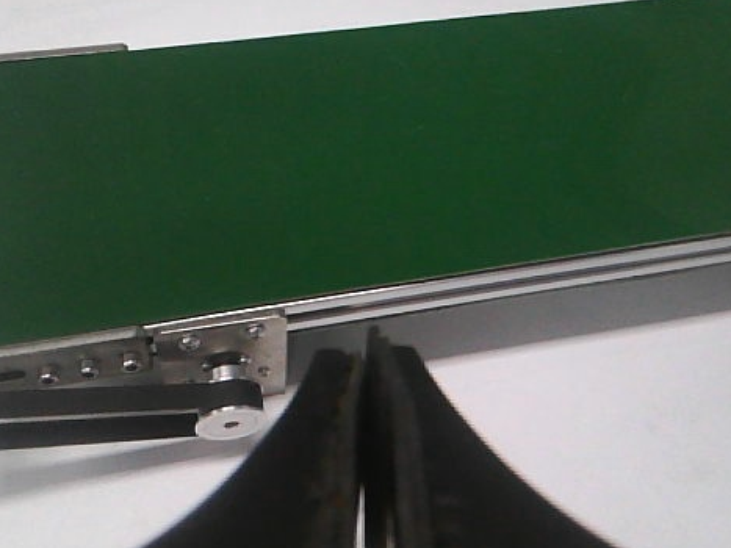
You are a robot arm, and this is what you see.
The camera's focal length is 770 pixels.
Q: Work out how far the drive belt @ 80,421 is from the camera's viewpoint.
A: Measured from the camera, the drive belt @ 80,421 is 28.6 cm away.
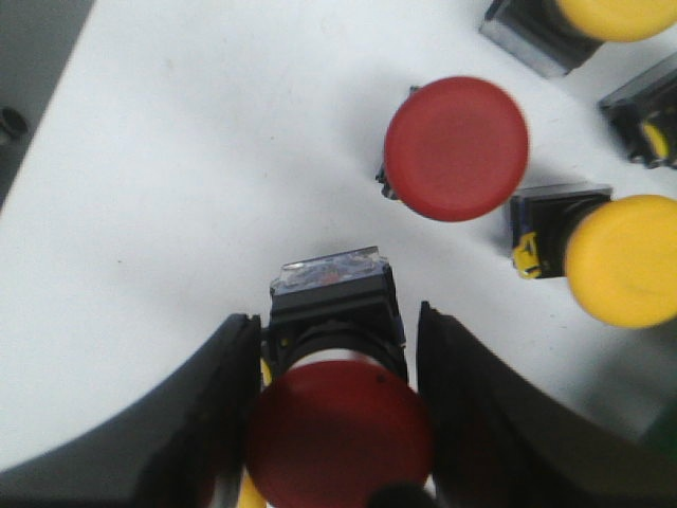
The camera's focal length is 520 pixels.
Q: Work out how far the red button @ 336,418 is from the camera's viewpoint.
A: Measured from the camera, the red button @ 336,418 is 9.7 cm away.
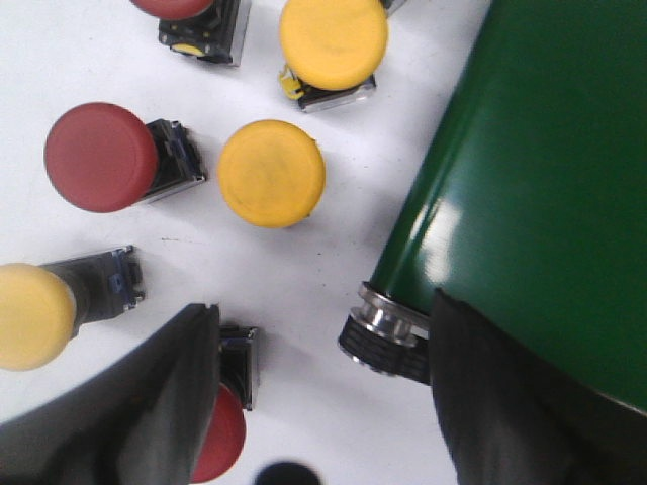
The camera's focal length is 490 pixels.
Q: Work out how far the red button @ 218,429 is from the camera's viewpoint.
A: Measured from the camera, the red button @ 218,429 is 17.5 cm away.
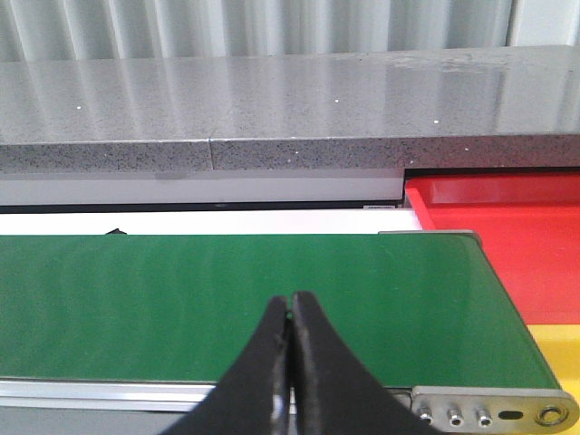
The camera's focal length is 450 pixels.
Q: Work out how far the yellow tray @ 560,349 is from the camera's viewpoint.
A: Measured from the camera, the yellow tray @ 560,349 is 30.4 cm away.
